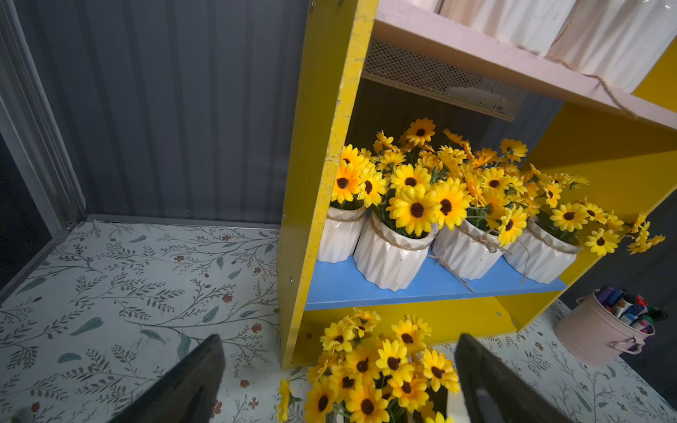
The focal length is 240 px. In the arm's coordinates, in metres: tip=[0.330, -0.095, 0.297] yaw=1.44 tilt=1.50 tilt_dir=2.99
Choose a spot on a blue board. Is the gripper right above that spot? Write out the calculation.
Blue board: pixel (339, 287)
Where the gripper would land: below the image
Error right in the image ≈ 0.036 m
Error up in the image ≈ 0.155 m
Image right, in the arm's axes = (cos(yaw), sin(yaw)) = (cos(1.44), sin(1.44)) = (0.130, 0.991)
Image up, in the arm's axes = (-sin(yaw), cos(yaw)) = (-0.991, 0.130)
Move = error right × image right + error up × image up = 0.036 × (0.130, 0.991) + 0.155 × (-0.991, 0.130) = (-0.149, 0.056) m
Goal = tip + move = (0.330, -0.095) + (-0.149, 0.056) = (0.181, -0.039) m
Distance to move = √((-0.149)² + 0.056²) = 0.159 m
Lined up (within 0.02 m)? 0.159 ≥ 0.02, so no
